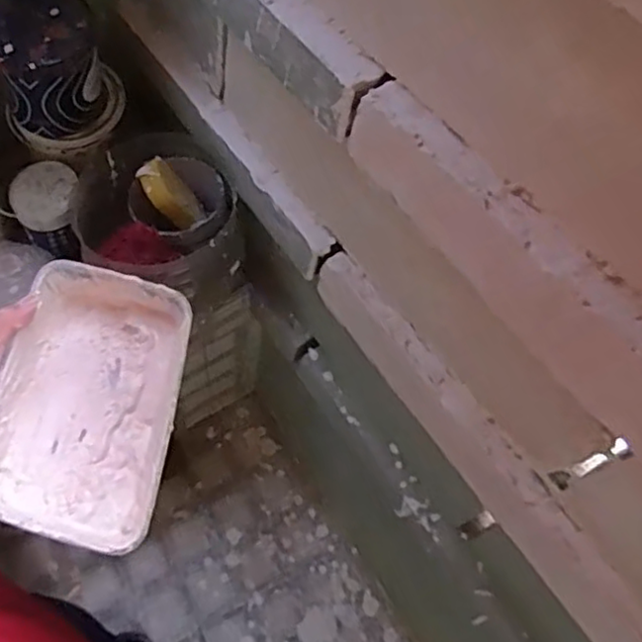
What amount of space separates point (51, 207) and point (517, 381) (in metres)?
0.652

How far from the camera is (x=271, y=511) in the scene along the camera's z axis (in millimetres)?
1450

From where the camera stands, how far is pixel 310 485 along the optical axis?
57.97 inches

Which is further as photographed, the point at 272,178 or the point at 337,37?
the point at 272,178

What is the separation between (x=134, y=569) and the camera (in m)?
1.373

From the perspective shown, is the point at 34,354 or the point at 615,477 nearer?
the point at 34,354

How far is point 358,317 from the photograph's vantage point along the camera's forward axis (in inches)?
32.53

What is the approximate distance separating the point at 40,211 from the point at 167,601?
0.823 m

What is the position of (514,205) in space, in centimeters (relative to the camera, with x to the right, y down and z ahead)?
(14.5, -9.5, 54.7)

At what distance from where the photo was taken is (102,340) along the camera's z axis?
1.543 feet

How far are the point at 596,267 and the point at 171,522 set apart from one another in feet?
3.679

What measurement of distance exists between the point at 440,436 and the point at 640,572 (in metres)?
0.196

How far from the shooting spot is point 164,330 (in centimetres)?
47.3

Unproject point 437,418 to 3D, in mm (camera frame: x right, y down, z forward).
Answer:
(115, 96, 783)

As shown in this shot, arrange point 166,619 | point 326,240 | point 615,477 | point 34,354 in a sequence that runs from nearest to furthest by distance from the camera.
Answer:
point 34,354 < point 615,477 < point 326,240 < point 166,619

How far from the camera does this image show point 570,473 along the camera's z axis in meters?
0.712

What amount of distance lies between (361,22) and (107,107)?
50.4 centimetres

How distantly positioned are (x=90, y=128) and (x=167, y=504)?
32.64 inches

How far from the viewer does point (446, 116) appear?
563 mm

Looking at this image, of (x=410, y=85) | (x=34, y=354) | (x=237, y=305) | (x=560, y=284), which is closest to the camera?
(x=34, y=354)

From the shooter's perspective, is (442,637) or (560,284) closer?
(560,284)

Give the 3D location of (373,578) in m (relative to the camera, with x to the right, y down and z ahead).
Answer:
(0.078, 0.471, 1.422)

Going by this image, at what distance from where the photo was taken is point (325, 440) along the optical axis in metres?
1.477
